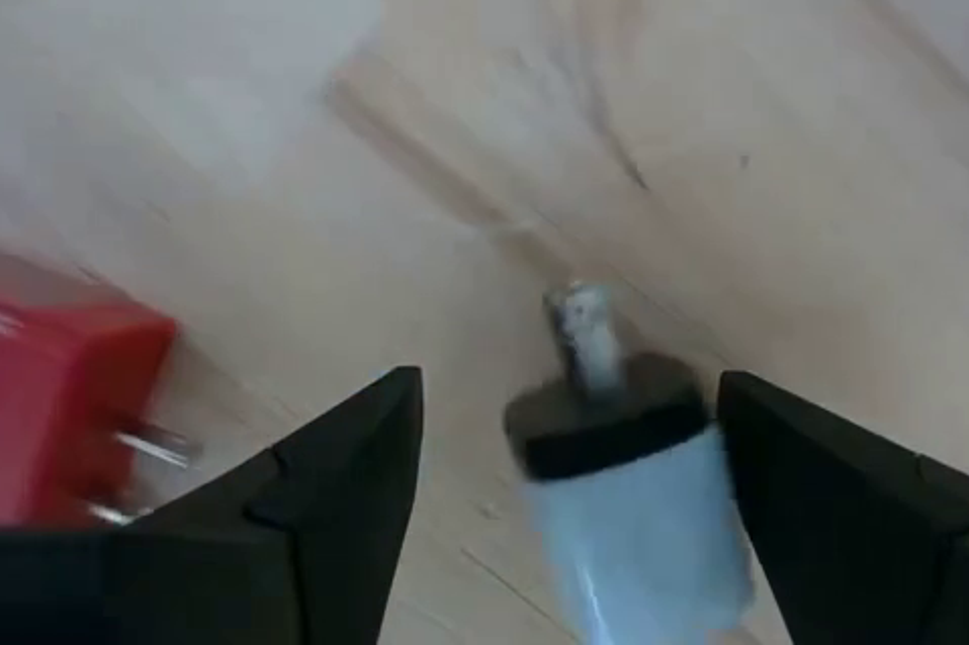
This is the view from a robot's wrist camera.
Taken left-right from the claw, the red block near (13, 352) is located 0.081 metres left.
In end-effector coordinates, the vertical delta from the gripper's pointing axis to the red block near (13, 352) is 0.014 metres up.
